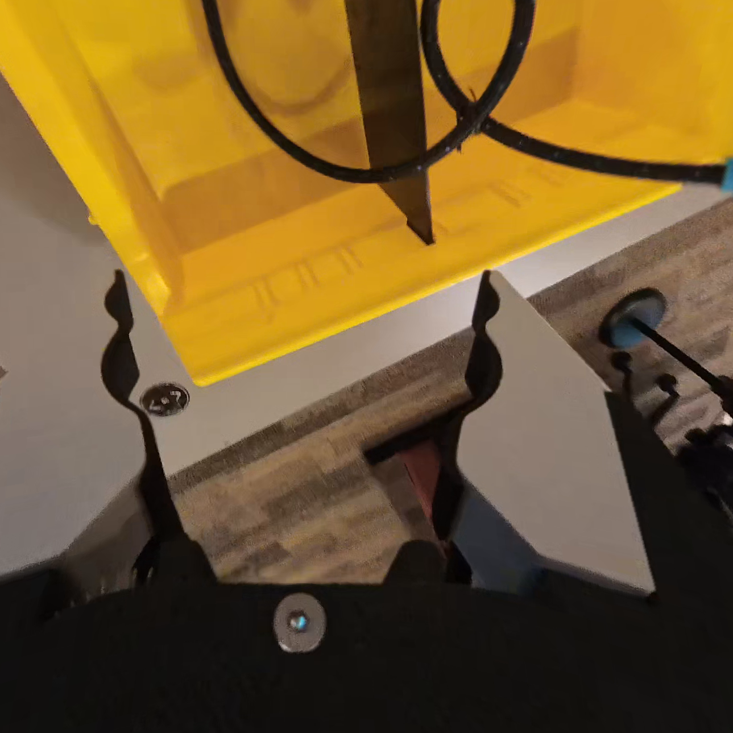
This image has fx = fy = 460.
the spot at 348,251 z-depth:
0.23 meters
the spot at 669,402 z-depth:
2.07 meters
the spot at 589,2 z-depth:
0.24 meters
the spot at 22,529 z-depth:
0.06 meters
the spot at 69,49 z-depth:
0.17 meters
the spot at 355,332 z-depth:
0.36 meters
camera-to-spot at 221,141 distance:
0.22 meters
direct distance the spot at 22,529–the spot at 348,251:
0.20 meters
